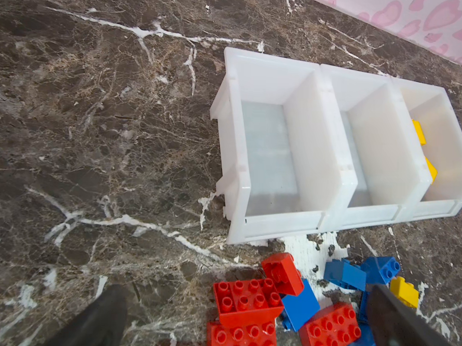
In a photo editor, should I drag the blue brick located at (381, 268) left or right to bring it horizontally closer to the blue lego located at (302, 306)? Answer: left
If a scanner read the photo column by column starting from the right, which would it reach first: the blue lego located at (302, 306) or the blue brick located at (381, 268)? Answer: the blue brick
Does hugging the left side of the frame give less or more clearance from the yellow brick located at (404, 290) than hugging the right side? Answer: more
